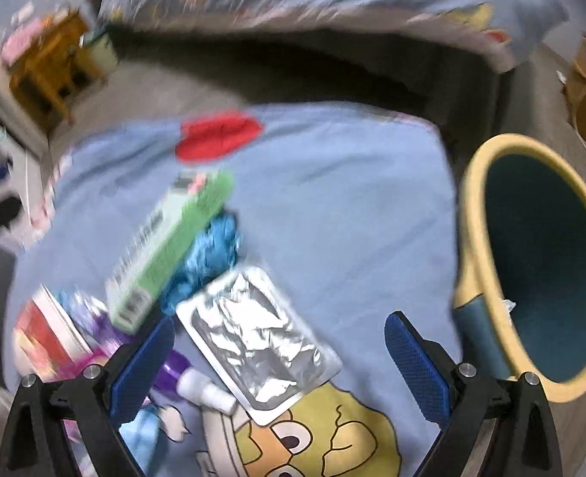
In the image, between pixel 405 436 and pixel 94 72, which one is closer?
pixel 405 436

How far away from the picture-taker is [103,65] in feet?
2.930

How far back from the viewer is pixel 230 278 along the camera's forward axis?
6.47 inches

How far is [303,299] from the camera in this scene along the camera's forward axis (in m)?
0.173

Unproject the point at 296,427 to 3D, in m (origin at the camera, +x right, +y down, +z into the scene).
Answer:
(0.004, 0.122, 0.138)

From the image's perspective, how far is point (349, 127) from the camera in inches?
8.88

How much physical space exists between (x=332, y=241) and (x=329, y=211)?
0.081 feet

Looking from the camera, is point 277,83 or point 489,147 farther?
point 277,83

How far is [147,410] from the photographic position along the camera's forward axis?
134mm

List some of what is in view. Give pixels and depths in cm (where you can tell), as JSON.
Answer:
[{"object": "crumpled blue wrapper", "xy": [208, 256], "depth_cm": 16.0}, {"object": "yellow-rimmed teal bin", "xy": [539, 260]}, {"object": "silver foil blister sheet", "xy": [259, 337], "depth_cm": 14.9}, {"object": "purple tube", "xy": [185, 377], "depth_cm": 13.9}]

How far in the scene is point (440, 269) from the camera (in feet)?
0.545

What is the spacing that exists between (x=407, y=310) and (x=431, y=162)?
0.132m

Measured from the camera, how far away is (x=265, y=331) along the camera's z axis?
150mm

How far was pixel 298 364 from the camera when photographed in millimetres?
150

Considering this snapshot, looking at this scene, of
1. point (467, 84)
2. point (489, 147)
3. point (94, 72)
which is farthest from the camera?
point (94, 72)

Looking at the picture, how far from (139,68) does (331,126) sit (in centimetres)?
119.2

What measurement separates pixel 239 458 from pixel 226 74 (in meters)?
0.887

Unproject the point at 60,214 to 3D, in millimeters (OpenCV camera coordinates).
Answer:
(-291, -33, 233)
